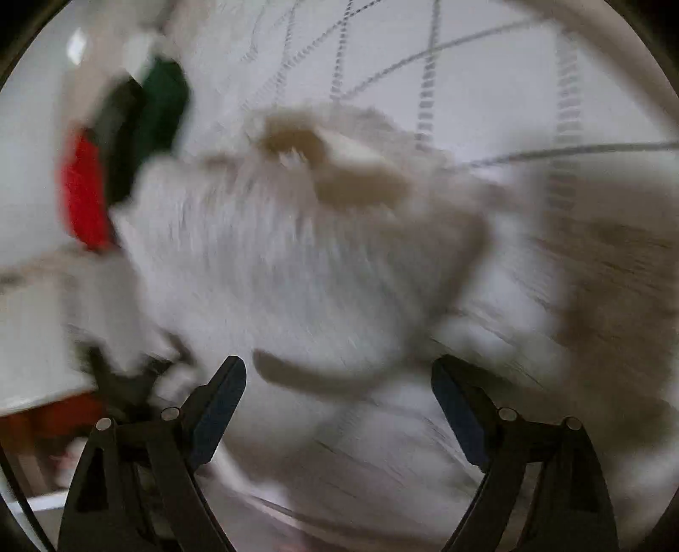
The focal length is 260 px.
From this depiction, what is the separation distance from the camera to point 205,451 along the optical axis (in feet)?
0.219

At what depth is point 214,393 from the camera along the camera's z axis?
8.2 centimetres

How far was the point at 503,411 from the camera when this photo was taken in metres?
0.069

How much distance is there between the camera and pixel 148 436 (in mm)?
54

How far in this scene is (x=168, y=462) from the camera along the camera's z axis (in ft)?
0.154

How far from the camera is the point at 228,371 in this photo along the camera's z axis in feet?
0.316

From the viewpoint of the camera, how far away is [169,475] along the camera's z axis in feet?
0.140

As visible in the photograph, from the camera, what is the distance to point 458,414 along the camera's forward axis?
77mm

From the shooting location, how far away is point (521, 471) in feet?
0.140

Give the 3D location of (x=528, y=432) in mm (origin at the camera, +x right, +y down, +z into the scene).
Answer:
(55, 44, 56)
